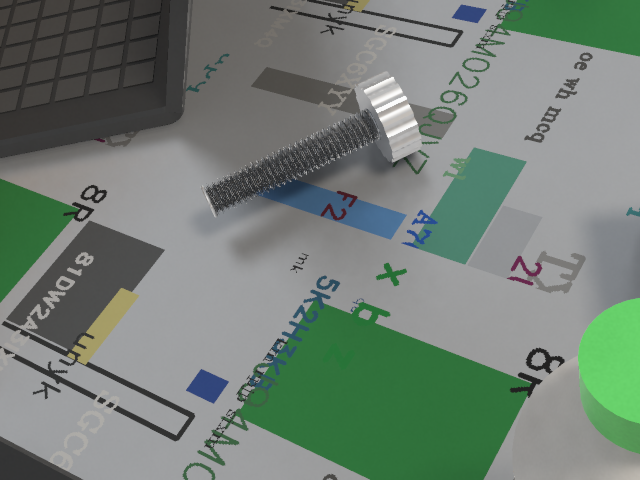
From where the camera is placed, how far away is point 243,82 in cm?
50.5

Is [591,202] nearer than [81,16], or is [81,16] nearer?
[591,202]

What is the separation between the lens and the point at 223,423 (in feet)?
1.253

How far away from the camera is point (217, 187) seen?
0.428 m

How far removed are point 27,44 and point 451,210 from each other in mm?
272

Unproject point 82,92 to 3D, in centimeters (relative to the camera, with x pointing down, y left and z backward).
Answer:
(-7.7, 12.3, -51.0)

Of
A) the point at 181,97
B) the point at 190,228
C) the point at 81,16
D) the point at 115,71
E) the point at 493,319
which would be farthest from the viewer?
the point at 81,16

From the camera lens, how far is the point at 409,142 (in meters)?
0.426

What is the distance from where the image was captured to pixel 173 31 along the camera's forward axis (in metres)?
0.451

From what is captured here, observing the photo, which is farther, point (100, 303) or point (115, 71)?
point (115, 71)

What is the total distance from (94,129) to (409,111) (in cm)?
17.1

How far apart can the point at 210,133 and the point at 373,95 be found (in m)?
0.102

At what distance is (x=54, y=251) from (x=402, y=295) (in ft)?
0.561

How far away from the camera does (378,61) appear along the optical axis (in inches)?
19.34

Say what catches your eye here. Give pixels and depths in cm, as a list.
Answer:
- bolt (372,124): 43.1 cm

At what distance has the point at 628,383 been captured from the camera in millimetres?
195

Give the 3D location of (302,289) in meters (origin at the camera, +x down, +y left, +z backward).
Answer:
(0.021, 0.007, -0.413)

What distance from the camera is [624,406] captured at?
0.192 metres
